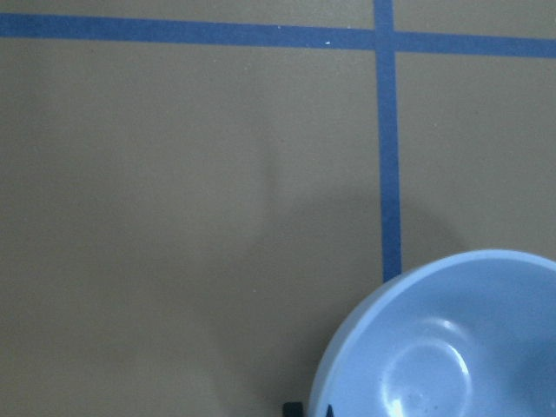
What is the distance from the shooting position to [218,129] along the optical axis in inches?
7.13

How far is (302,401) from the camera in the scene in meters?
0.188

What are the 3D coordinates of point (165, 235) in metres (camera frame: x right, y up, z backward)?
(-0.049, -0.011, -0.177)

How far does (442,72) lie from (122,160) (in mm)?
158

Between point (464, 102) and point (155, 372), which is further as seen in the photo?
point (464, 102)

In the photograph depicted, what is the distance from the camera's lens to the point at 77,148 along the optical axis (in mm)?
171

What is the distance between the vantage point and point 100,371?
0.172 m

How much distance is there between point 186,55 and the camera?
17.8 cm

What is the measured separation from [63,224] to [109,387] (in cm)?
7.3

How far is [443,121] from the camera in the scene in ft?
0.657

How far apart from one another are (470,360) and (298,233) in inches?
3.92

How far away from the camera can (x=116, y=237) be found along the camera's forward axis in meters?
0.174

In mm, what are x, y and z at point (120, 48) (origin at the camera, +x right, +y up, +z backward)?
(-68, 70, -174)

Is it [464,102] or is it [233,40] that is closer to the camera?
[233,40]

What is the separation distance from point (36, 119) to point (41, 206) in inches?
1.44

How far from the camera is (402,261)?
19.7 centimetres

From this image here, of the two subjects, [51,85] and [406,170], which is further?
[406,170]

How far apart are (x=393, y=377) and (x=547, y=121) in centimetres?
15.4

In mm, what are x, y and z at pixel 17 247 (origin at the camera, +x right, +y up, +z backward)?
(-108, -15, -167)

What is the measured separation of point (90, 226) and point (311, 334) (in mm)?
109

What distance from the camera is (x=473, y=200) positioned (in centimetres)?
20.3
